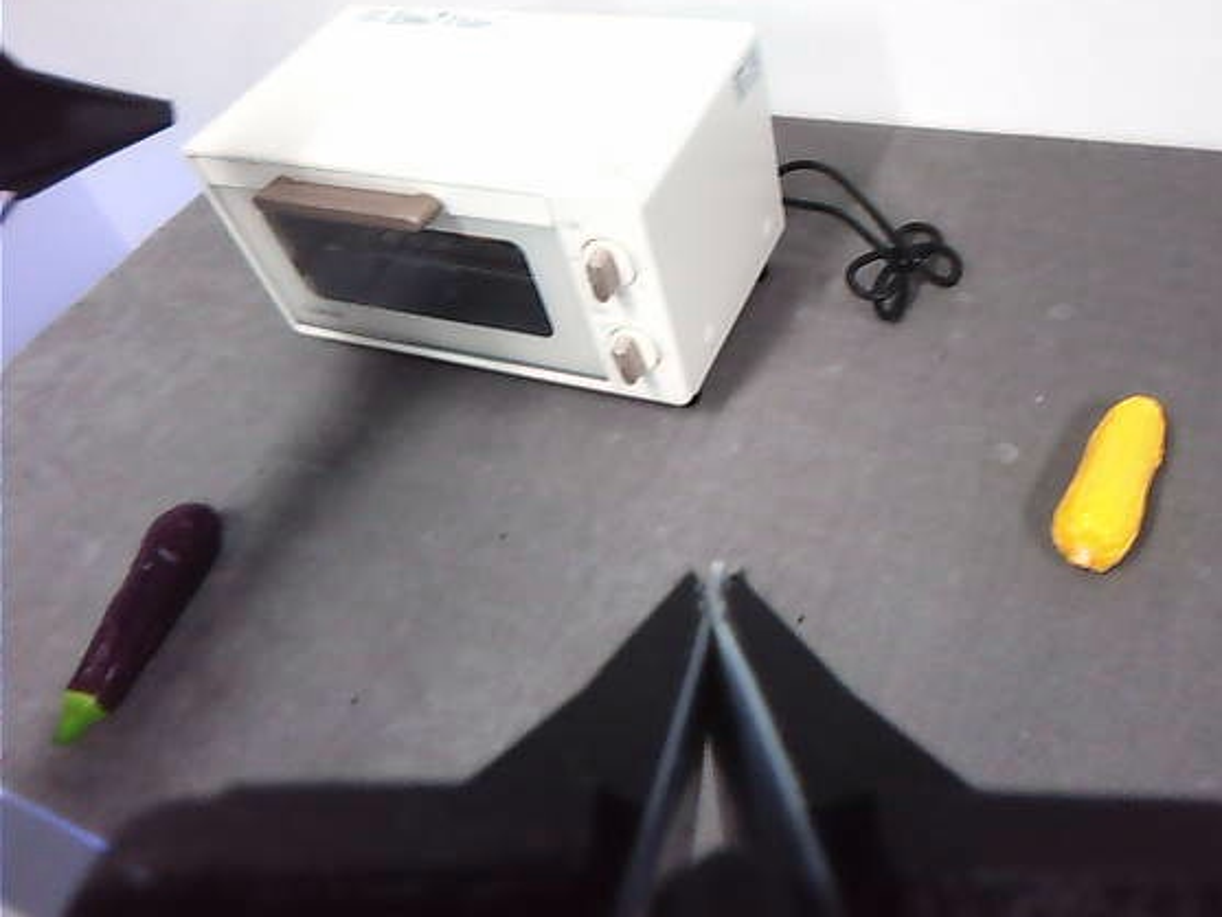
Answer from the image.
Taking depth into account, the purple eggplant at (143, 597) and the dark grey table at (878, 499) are 48.3 centimeters apart.
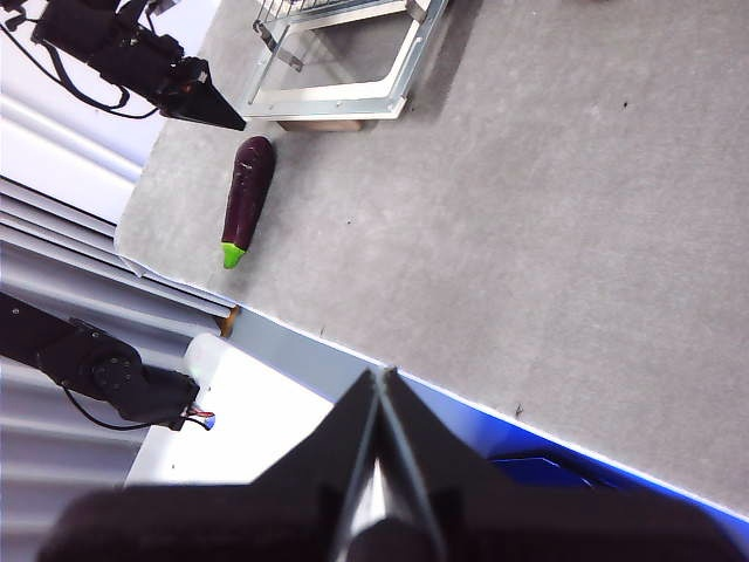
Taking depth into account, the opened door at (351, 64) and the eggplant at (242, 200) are 21.4 centimeters apart.
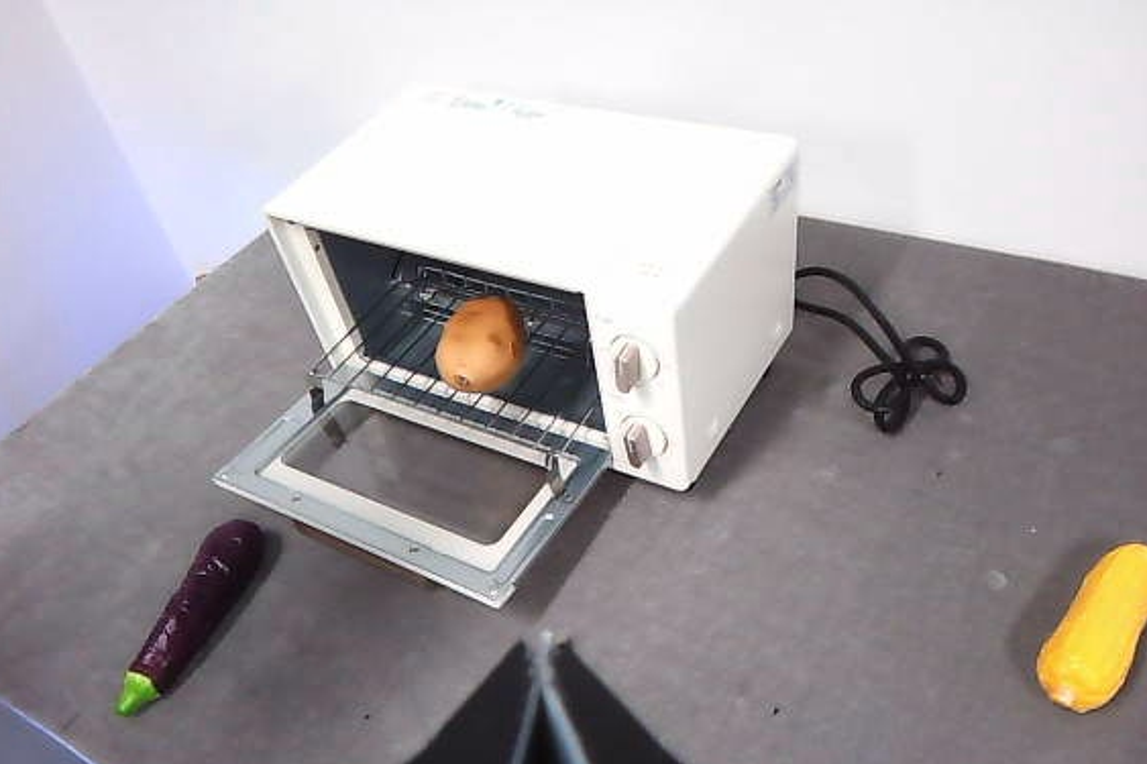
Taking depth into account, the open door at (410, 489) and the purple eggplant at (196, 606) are 19.3 centimeters apart.
